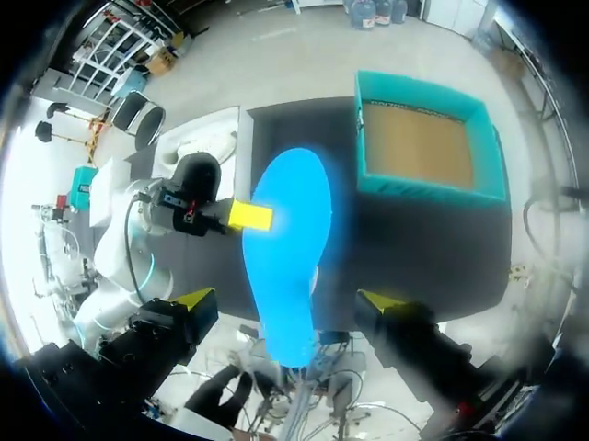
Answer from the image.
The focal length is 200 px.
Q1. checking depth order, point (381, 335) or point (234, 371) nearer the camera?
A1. Point (381, 335).

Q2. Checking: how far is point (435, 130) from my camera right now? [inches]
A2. Around 16.3 inches.

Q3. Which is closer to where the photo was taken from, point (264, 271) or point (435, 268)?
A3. Point (264, 271).

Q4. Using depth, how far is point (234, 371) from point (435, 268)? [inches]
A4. Around 68.0 inches.

